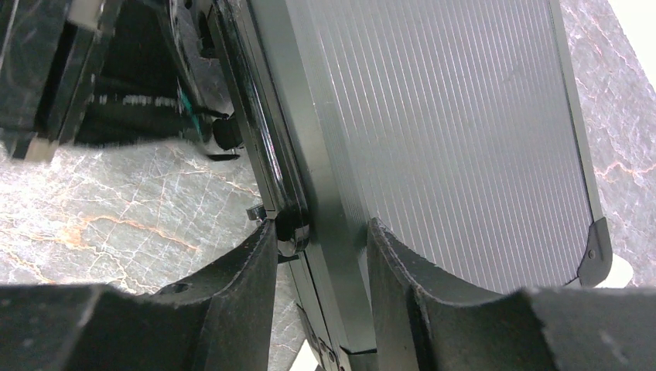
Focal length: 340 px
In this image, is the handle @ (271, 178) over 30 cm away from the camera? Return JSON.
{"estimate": false}

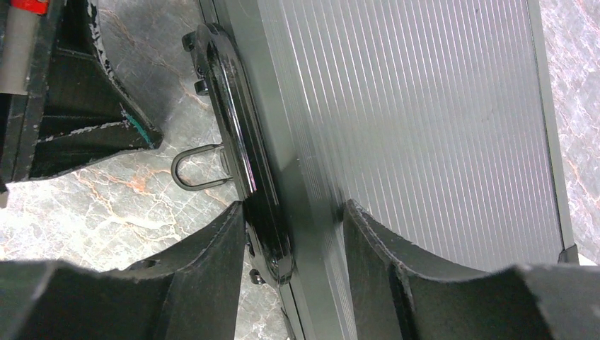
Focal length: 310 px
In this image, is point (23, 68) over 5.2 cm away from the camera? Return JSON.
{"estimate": true}

